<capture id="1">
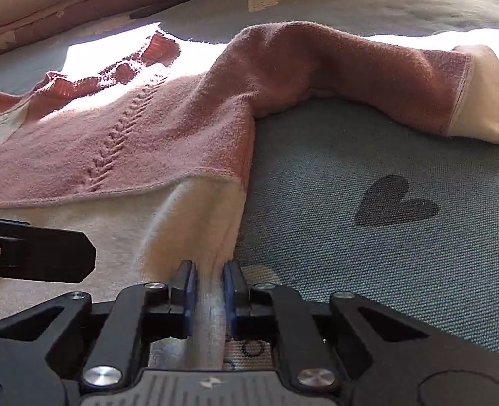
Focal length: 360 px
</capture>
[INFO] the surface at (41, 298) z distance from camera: 15.5 cm.
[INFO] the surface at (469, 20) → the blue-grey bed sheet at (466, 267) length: 41.4 cm.
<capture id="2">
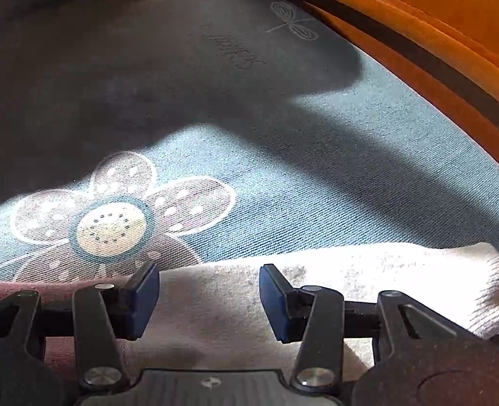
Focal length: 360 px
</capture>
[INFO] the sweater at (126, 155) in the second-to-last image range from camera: 23.7 cm.
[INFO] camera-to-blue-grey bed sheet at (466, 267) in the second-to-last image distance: 13.5 cm.
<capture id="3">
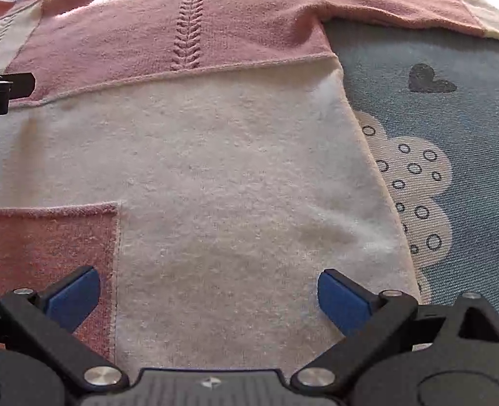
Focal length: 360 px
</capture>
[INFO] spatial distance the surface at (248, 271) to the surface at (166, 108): 12.1 cm.
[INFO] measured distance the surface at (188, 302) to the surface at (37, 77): 23.0 cm.
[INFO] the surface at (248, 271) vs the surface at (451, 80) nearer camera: The surface at (248, 271).
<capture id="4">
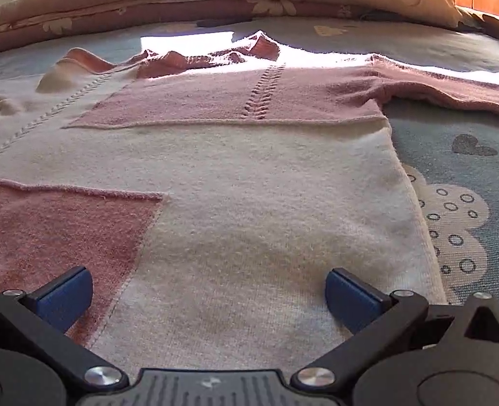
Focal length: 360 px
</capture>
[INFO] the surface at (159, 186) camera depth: 21.6 cm.
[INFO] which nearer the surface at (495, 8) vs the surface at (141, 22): The surface at (495, 8).
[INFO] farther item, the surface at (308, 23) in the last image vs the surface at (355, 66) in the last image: The surface at (308, 23) in the last image.
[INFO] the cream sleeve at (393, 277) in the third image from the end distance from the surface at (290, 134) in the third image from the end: 13.4 cm.
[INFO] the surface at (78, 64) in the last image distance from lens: 47.3 cm.
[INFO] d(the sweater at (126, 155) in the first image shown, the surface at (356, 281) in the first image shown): 17.2 cm.
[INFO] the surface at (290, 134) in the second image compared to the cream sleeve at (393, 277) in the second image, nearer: The cream sleeve at (393, 277) in the second image.
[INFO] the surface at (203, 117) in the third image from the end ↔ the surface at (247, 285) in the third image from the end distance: 15.5 cm.
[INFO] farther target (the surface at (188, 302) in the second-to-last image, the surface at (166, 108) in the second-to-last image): The surface at (166, 108) in the second-to-last image.
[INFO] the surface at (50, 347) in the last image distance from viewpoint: 6.0 cm.
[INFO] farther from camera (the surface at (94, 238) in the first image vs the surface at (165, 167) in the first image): The surface at (165, 167) in the first image.
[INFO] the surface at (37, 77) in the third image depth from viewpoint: 25.1 cm.
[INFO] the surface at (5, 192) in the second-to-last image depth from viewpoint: 18.9 cm.
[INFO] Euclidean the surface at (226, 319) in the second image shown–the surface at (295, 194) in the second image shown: 9.4 cm.
